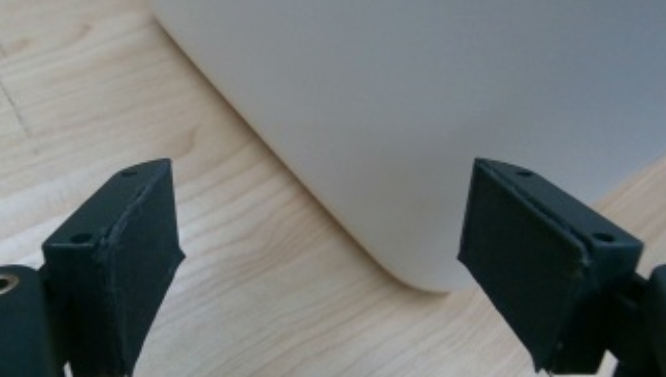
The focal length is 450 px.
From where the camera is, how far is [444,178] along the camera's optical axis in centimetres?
16.0

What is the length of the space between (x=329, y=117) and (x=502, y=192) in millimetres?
98

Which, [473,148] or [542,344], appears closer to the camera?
[542,344]

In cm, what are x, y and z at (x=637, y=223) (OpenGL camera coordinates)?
(16.2, -1.9, -25.4)

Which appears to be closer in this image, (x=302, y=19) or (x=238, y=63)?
(x=302, y=19)

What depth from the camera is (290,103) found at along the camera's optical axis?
0.195 meters

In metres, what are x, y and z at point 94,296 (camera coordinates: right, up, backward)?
(-0.039, -0.018, -0.070)

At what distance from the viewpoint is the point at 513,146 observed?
0.140 metres

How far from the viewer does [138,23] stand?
256mm

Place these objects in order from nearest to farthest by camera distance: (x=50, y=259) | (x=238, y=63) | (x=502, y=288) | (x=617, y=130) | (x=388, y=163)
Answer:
(x=50, y=259)
(x=502, y=288)
(x=617, y=130)
(x=388, y=163)
(x=238, y=63)

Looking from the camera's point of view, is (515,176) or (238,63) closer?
(515,176)

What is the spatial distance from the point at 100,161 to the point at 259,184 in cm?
7.3

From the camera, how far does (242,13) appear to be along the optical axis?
194 millimetres

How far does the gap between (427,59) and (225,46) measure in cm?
10.6

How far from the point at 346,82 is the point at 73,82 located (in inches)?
5.74

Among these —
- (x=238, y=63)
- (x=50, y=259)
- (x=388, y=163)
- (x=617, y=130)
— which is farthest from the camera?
(x=238, y=63)

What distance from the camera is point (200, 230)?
0.191m

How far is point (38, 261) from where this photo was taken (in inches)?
6.57

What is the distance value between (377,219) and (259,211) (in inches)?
2.14

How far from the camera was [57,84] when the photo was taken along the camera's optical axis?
0.217 meters

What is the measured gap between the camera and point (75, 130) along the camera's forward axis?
20.5 centimetres

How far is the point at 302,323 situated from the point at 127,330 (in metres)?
0.108

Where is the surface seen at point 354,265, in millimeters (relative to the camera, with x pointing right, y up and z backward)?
(9, -34, -198)
